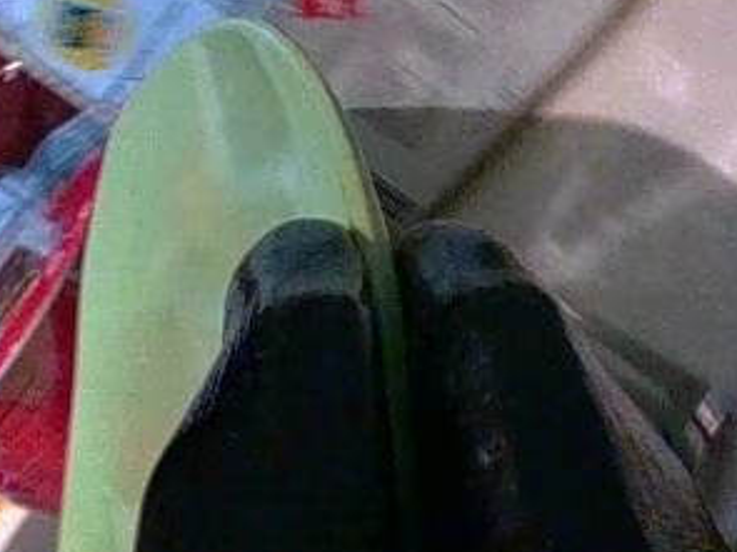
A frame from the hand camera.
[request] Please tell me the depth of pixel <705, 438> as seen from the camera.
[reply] 18.7 centimetres
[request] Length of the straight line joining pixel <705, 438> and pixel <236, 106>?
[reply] 10.4 centimetres
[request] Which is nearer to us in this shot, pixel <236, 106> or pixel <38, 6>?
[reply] pixel <236, 106>
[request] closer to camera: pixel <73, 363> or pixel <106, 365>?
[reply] pixel <106, 365>
